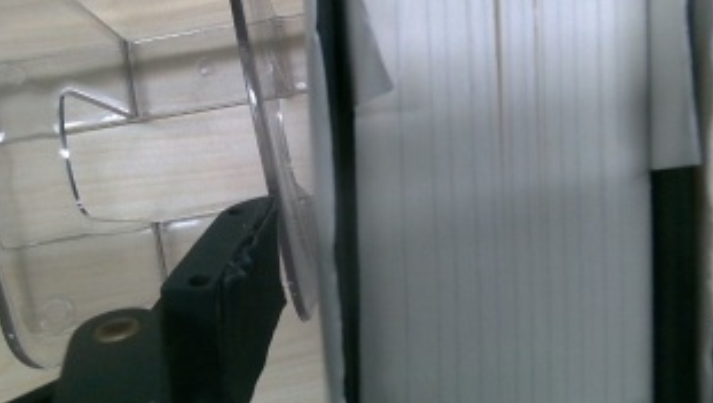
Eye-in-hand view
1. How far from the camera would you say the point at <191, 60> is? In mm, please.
~261 millimetres.
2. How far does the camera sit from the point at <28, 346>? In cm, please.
~14 centimetres.
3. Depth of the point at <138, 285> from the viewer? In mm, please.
~258 millimetres.
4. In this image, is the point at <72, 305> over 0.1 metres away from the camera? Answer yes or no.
Yes.
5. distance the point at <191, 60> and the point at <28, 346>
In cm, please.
~16 centimetres.
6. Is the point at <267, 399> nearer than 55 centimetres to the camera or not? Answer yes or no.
Yes.
